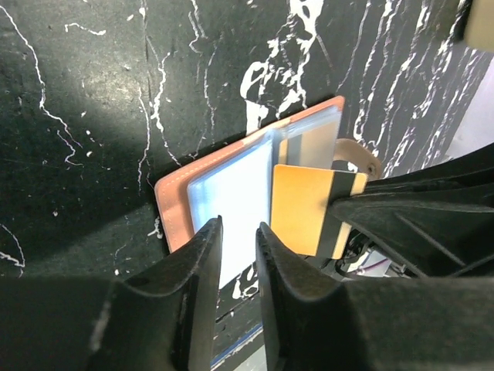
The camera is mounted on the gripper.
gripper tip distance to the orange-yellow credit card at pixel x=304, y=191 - 6.0 centimetres.
